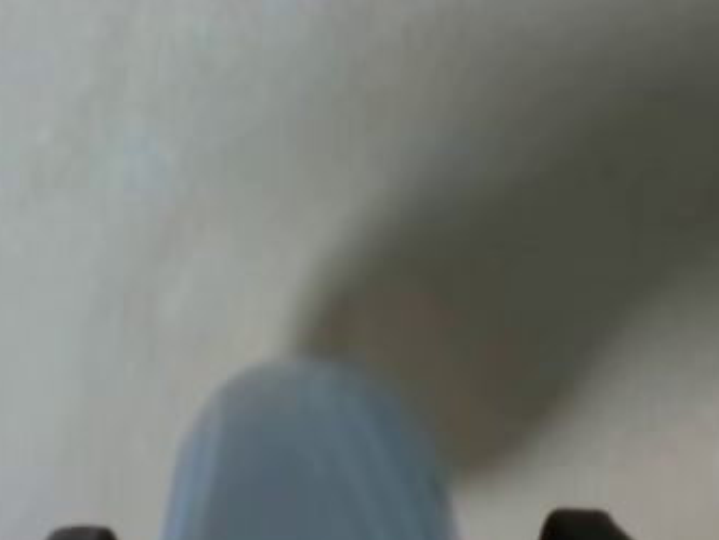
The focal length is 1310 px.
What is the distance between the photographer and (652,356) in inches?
8.61

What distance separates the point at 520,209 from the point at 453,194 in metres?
0.011

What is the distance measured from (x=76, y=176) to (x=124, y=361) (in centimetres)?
3.2

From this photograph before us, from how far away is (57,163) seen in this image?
0.210m

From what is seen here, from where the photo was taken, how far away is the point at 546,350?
218 mm

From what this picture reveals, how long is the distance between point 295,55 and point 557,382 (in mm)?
69

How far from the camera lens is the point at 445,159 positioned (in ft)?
0.690

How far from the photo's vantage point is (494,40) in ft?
0.673

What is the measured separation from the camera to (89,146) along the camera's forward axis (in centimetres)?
21.0

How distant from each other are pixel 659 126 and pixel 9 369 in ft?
0.370

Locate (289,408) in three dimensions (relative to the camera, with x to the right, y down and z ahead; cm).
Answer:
(-1.2, 2.3, 21.7)

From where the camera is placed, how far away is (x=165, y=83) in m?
0.207

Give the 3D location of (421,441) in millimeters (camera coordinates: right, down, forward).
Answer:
(10, 29, 222)

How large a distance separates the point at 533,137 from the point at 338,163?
0.101 ft

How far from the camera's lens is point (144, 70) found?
0.207 metres

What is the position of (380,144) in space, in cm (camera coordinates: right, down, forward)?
(0.3, -2.0, 20.9)

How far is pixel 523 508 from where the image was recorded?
226 mm
